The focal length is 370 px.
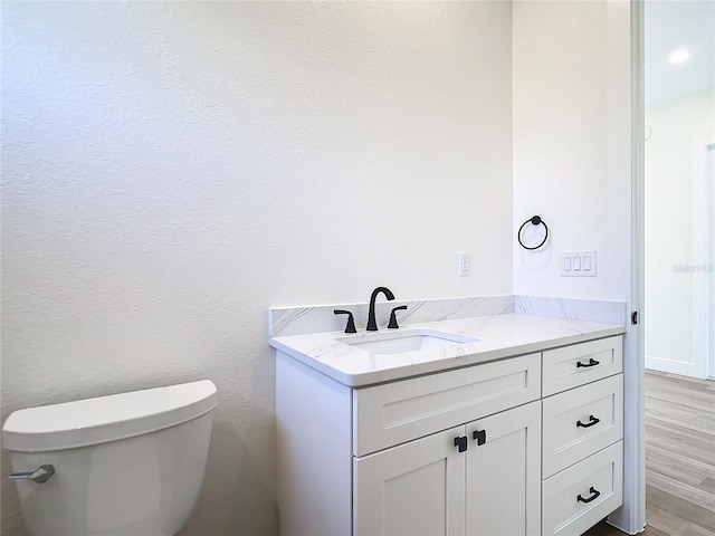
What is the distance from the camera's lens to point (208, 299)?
119cm

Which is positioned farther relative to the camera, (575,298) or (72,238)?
(575,298)

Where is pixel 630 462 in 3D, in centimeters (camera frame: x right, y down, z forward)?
(110, 78, 150)

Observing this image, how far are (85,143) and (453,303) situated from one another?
1.47m

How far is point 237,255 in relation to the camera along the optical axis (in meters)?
1.24

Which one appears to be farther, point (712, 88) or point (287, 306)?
point (712, 88)

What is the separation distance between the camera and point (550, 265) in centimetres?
181

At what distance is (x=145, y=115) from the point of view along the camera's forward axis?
1102 mm

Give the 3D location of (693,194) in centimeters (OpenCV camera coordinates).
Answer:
(302, -66, 334)

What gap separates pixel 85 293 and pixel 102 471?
18.4 inches

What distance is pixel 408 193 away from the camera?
1.62m

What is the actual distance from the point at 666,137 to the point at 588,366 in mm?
3397

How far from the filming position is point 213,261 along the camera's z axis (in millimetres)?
1197

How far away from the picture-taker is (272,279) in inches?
51.1

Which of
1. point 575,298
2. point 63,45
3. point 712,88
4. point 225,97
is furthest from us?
point 712,88

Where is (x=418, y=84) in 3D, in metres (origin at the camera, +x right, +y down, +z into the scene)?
(0.27, -0.82, 1.65)

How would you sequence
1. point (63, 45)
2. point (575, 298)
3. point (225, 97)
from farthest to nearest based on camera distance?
point (575, 298) > point (225, 97) > point (63, 45)

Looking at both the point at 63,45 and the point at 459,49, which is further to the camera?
the point at 459,49

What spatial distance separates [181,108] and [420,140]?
3.18 ft

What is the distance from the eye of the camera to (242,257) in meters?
1.25

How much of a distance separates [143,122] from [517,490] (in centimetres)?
159

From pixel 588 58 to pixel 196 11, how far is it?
5.26 feet

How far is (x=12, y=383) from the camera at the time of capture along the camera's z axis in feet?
3.06
